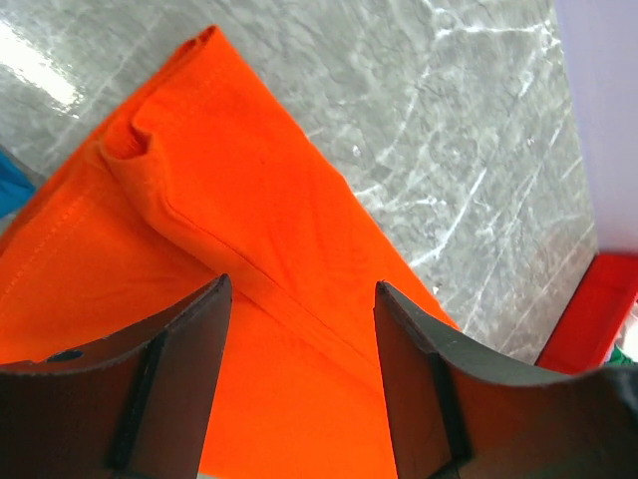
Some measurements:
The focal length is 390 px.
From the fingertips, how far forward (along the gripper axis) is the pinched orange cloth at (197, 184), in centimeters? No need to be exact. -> 7 cm
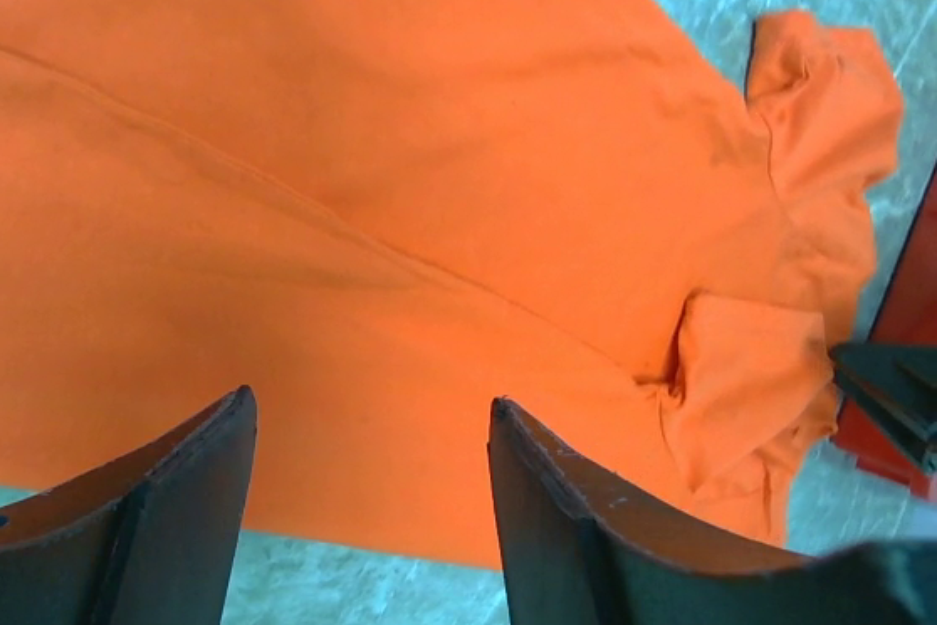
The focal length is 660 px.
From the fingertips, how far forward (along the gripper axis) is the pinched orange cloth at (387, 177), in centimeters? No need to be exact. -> 14 cm
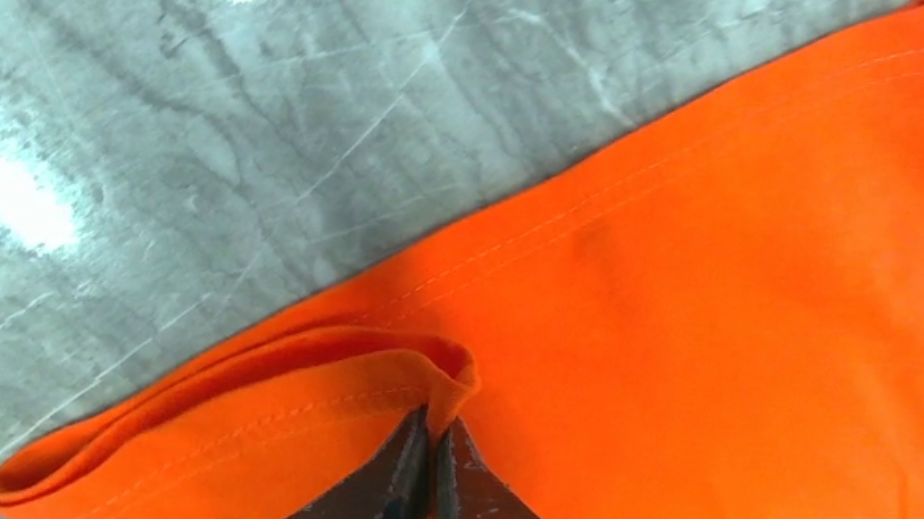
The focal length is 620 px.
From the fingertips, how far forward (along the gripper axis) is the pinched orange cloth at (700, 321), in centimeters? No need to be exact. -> 6 cm
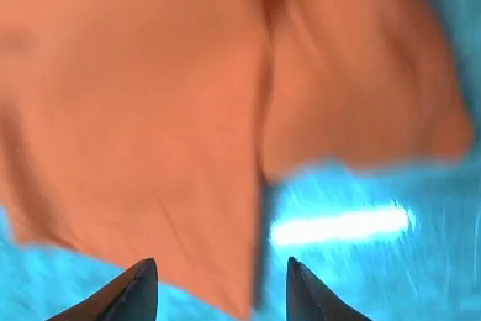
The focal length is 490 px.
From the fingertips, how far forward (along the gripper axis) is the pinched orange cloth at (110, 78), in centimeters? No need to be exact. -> 11 cm
